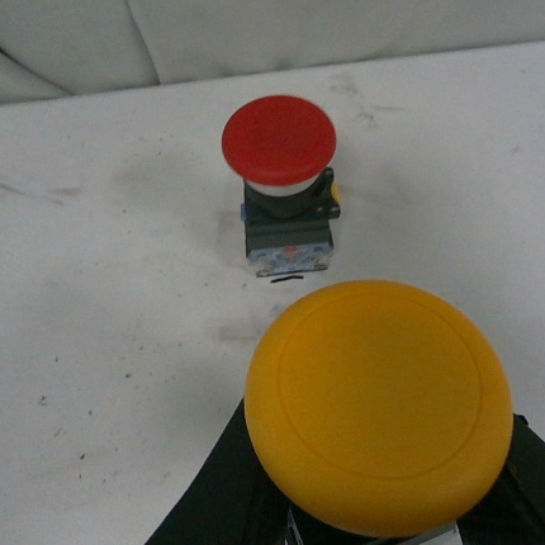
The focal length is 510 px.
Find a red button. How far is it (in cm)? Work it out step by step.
Pixel: (279, 140)
Opposite edges: (222, 140), (335, 140)
Span in the image = 335 - 222 = 113 px
Real span ≈ 3.7 cm
Distance from the camera = focal length · real span / span in the image = 510 · 3.7 / 113 = 16.7 cm
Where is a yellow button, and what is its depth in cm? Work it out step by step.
Pixel: (378, 404)
Opposite edges: (246, 408), (511, 408)
Span in the image = 511 - 246 = 265 px
Real span ≈ 3.7 cm
Distance from the camera = focal length · real span / span in the image = 510 · 3.7 / 265 = 7.1 cm
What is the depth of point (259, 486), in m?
0.065
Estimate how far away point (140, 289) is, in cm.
22.3
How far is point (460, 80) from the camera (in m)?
0.281
